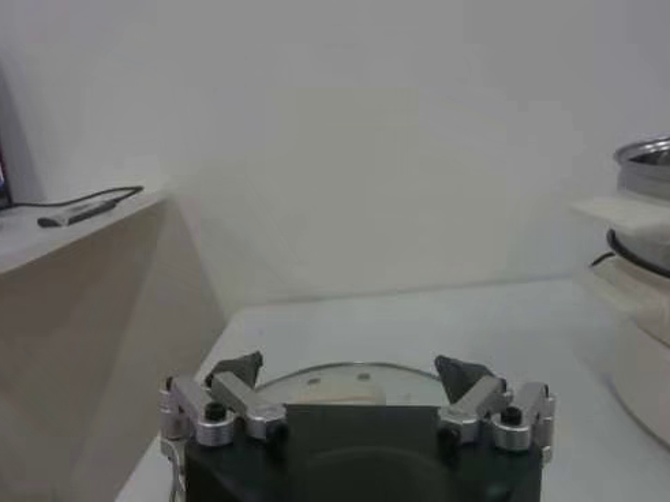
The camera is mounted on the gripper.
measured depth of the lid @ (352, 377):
46.9 cm
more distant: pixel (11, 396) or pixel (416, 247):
pixel (11, 396)
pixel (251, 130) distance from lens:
64.5 cm
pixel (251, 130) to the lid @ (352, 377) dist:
37.8 cm
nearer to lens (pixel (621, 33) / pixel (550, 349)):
pixel (550, 349)
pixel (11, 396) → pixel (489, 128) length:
94.8 cm
